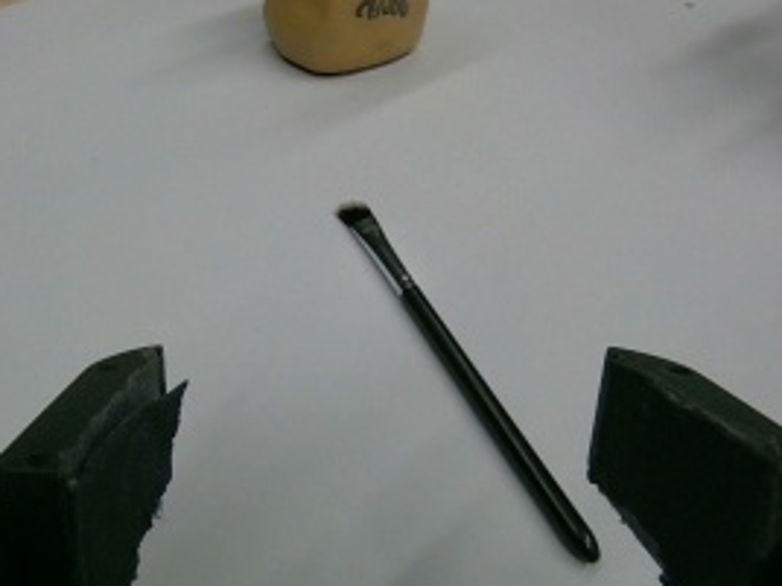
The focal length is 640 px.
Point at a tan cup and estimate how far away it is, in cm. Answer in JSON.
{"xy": [342, 30], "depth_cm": 30.2}
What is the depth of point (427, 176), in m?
0.275
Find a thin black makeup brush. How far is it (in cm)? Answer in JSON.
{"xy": [465, 380], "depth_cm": 20.3}
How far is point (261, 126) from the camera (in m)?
0.293
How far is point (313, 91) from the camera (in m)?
0.314
